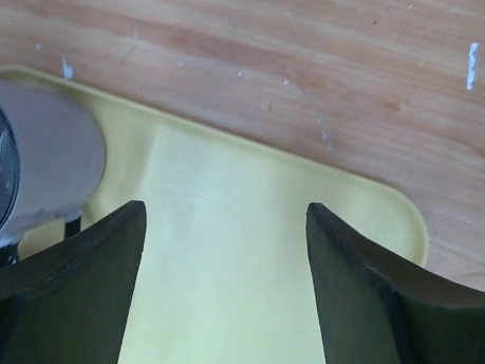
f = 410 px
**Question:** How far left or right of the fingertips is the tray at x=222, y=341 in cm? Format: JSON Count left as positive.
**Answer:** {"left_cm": 0.6}

